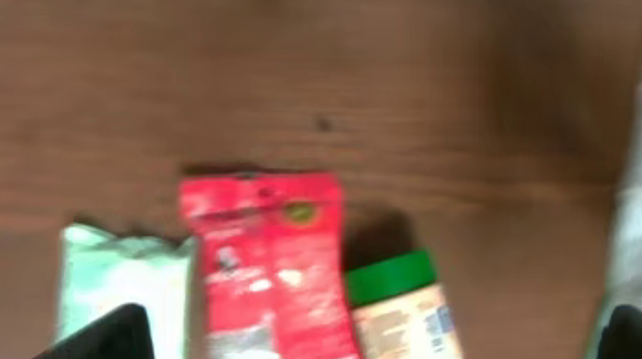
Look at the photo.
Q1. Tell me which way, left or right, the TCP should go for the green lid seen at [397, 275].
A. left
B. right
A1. B

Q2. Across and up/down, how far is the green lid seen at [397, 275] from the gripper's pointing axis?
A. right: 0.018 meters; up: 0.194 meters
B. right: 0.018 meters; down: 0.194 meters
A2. B

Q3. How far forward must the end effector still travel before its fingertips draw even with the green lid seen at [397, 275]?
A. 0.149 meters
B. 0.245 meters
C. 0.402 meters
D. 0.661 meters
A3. B

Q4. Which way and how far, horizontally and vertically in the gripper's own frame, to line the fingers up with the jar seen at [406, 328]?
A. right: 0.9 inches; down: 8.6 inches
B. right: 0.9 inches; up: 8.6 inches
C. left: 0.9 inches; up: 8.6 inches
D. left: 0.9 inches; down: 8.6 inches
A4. A

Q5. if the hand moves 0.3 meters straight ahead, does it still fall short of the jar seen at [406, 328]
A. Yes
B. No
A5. B

